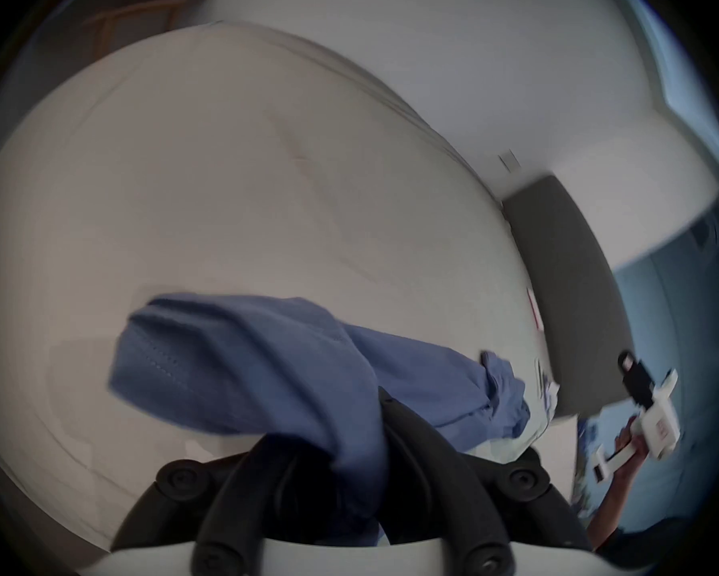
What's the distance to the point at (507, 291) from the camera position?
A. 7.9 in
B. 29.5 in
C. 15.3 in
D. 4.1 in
B
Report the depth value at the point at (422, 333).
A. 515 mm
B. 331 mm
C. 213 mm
B
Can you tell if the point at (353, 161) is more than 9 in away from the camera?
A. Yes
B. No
A
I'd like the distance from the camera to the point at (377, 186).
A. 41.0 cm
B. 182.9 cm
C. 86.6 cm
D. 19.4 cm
A
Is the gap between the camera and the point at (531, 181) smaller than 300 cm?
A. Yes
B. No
A
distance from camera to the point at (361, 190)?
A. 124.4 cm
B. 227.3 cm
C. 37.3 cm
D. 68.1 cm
C
